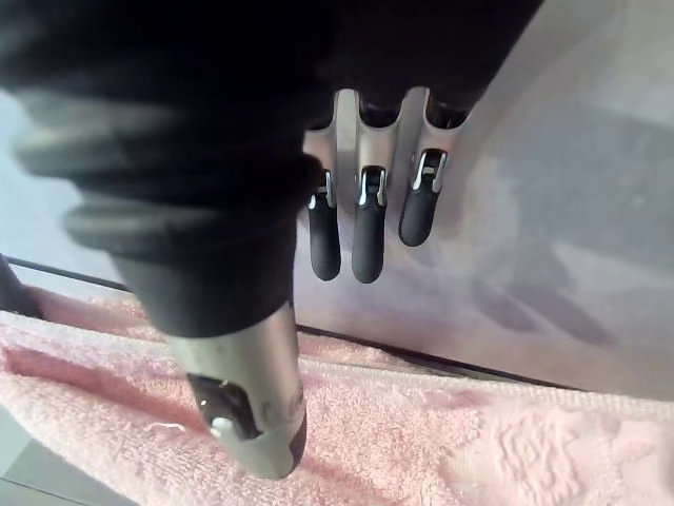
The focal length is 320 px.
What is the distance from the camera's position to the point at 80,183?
1.93 inches

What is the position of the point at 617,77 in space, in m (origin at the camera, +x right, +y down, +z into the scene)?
(0.092, -0.060, 0.099)

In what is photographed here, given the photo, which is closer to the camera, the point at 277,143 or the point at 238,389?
the point at 277,143

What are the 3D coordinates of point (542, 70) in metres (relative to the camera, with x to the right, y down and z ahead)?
(0.069, -0.063, 0.102)

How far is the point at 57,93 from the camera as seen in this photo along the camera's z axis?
0.04 m

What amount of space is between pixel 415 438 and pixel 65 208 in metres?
0.24

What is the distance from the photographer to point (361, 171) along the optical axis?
0.12 metres

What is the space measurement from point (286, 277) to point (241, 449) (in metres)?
0.05

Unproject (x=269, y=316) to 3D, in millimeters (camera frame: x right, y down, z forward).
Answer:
(-13, 11, 66)

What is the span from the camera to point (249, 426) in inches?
2.98

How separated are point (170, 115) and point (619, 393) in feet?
0.80

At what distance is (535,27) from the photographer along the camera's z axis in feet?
0.32

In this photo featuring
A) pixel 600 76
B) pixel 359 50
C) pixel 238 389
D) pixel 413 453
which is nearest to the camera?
pixel 359 50

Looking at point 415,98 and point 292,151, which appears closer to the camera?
point 292,151

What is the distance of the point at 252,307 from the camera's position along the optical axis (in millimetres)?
63

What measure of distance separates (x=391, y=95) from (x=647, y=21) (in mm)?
94

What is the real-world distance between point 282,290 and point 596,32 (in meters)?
0.12

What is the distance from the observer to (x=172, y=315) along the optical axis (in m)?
0.06

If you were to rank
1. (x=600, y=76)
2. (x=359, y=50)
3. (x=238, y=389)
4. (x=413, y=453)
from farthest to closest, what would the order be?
(x=413, y=453)
(x=600, y=76)
(x=238, y=389)
(x=359, y=50)

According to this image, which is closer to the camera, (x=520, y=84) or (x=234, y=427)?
(x=234, y=427)

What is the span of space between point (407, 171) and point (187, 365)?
105 mm

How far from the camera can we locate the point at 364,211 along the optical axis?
12.8 cm

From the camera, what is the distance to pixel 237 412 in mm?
72
